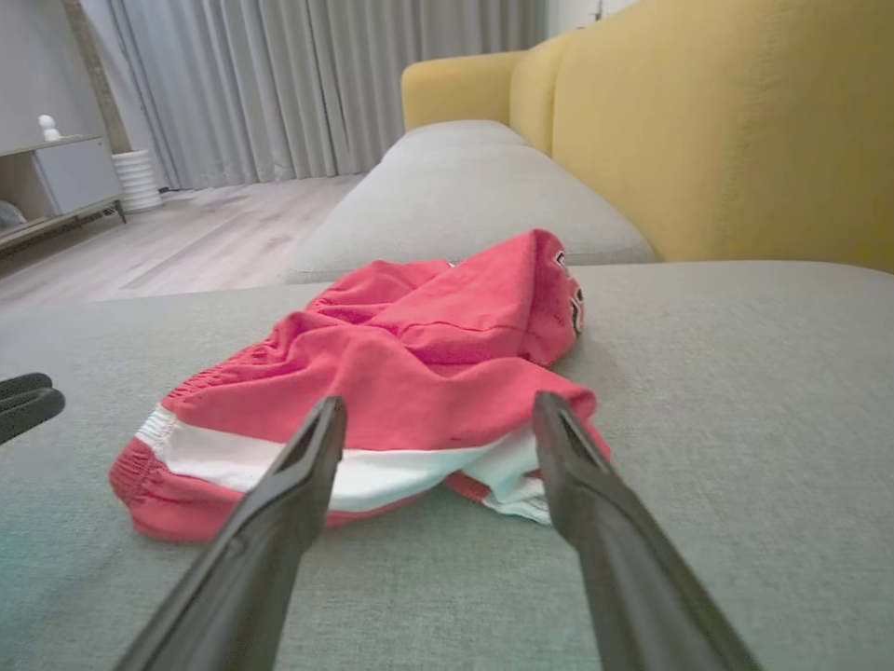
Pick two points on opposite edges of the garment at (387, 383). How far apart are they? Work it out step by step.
Real size ≈ 18.6 cm
Edge pixels: (168, 395), (558, 375)
Apparent size = sqrt((558 - 168)^2 + (395 - 375)^2) = 391 px
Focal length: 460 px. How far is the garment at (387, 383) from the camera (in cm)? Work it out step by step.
Depth = focal length * real size / apparent size = 460 * 18.6 / 391 = 21.9 cm
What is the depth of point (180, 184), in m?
3.640
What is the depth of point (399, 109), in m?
3.350
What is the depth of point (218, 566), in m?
0.066
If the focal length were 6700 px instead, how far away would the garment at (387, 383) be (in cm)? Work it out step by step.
Depth = focal length * real size / apparent size = 6700 * 18.6 / 391 = 318.7 cm
